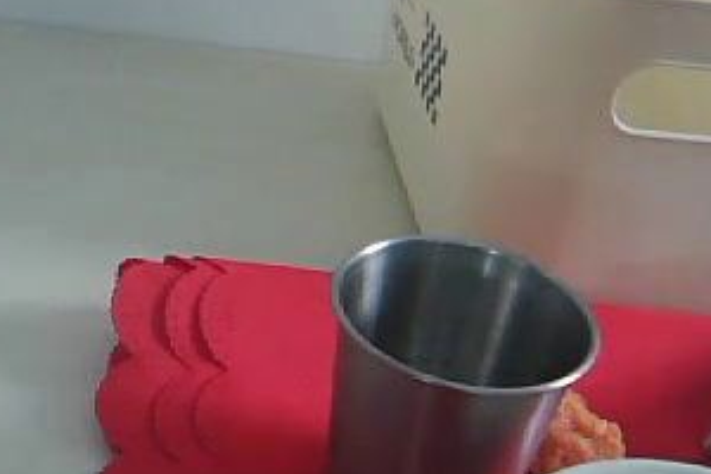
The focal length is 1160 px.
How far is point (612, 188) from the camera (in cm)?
44.3
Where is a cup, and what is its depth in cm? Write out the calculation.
Location: (453, 399)
Edge pixels: (332, 401), (555, 407)
Size in the image = sqrt((555 - 332)**2 + (407 - 401)**2) = 223 px
Physical size ~ 6.0 cm
Distance from the camera = focal length * physical size / size in the image = 1160 * 6.0 / 223 = 31.2 cm
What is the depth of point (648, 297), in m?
0.479
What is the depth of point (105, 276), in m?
0.462
